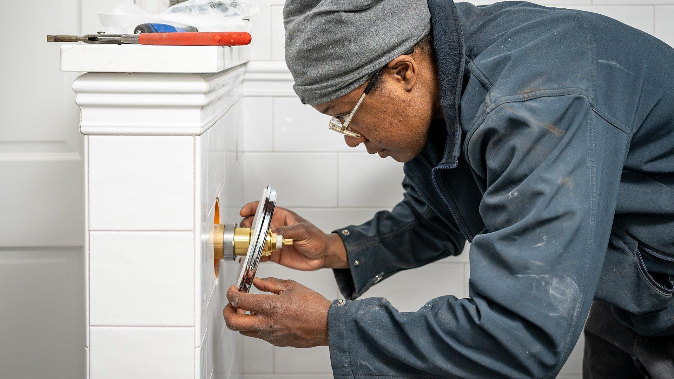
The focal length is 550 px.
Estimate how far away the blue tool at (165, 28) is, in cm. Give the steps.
Edge pixels: (134, 30), (196, 27)
True size across the view ≈ 9.5 cm
Size in the image = √((196 − 134)² + (30 − 27)²) = 62 px
Distance from the camera = focal length × true size ÷ size in the image = 550 × 9.5 ÷ 62 = 84.3 cm
